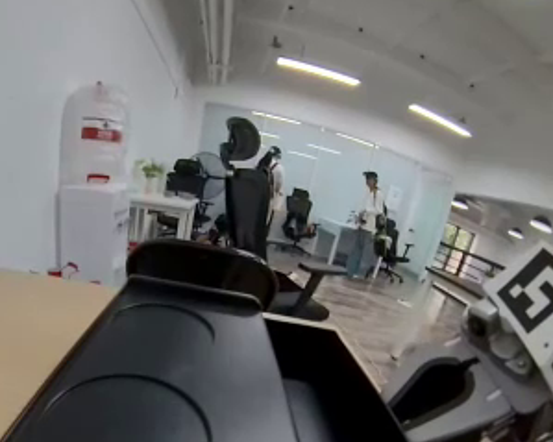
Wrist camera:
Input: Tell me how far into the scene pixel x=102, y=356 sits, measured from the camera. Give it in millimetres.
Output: 130 mm
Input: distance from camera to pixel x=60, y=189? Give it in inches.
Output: 42.8 in
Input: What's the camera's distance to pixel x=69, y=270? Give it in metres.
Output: 0.945 m
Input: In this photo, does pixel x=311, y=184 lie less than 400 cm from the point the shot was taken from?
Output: no
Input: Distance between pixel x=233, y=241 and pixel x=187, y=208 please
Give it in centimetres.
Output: 78.6 cm
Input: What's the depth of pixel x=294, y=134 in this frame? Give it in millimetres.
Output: 4981 mm
